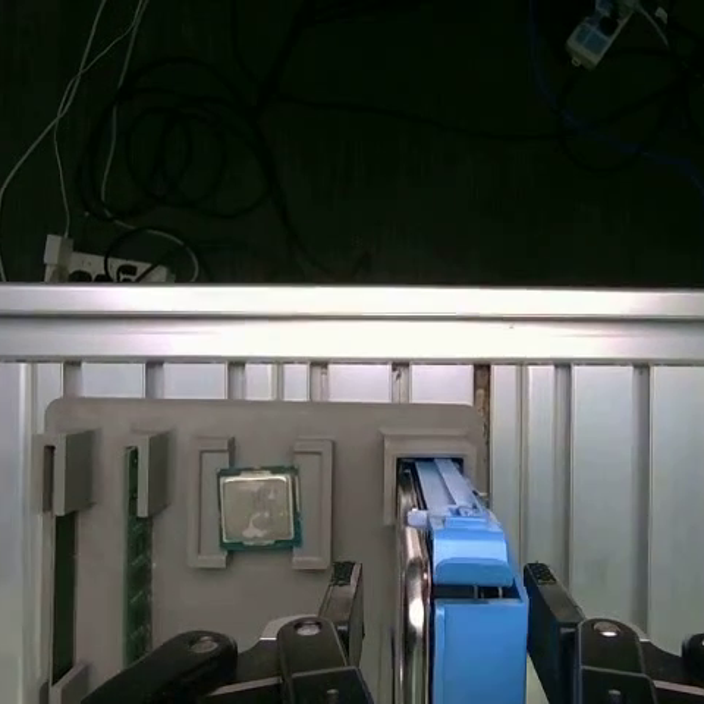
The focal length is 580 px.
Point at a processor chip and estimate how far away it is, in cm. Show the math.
Position in the image: (260, 509)
Opposite edges: (219, 510), (298, 506)
Span in pixels = sqrt((298 - 219)**2 + (510 - 506)**2) = 79 px
Actual span ~ 3.6 cm
Depth = focal length * actual span / span in pixels = 580 * 3.6 / 79 = 26.4 cm
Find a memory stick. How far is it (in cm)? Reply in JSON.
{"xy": [137, 556], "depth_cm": 25.5}
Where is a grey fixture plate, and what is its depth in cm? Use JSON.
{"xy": [351, 426], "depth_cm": 27.5}
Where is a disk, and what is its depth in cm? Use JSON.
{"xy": [471, 587], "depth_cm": 12.9}
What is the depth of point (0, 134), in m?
1.108
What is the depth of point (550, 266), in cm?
113.7
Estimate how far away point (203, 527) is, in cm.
26.5
